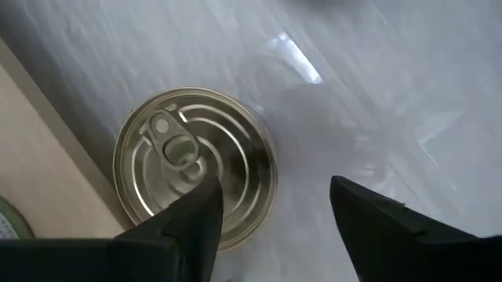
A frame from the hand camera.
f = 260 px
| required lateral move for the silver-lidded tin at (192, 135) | left |
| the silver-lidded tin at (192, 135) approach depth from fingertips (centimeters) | 1.4 |
